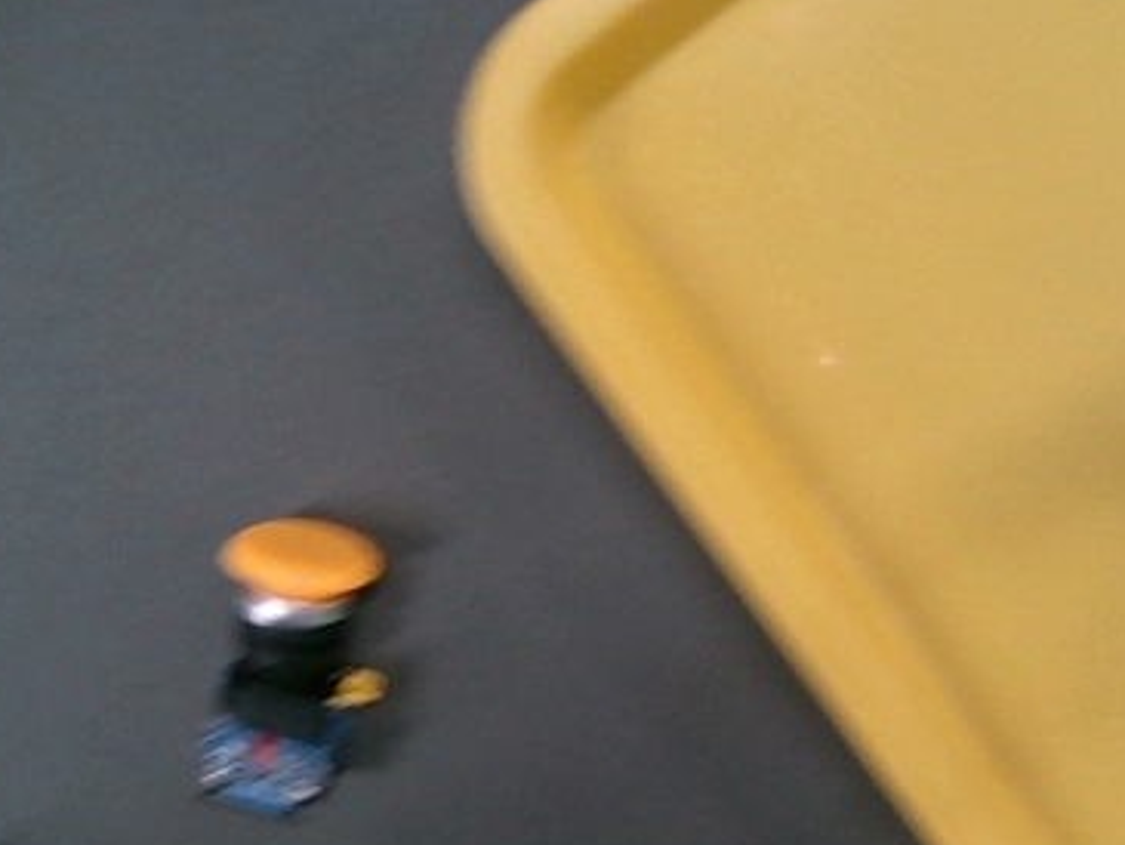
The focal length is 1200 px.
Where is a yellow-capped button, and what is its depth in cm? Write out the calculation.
Location: (306, 562)
Opposite edges: (220, 561), (383, 561)
Apparent size = 383 - 220 = 163 px
Physical size: about 4.3 cm
Depth = focal length * physical size / apparent size = 1200 * 4.3 / 163 = 31.7 cm
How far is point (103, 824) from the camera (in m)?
0.371
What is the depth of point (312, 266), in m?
0.315
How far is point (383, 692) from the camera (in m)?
0.352
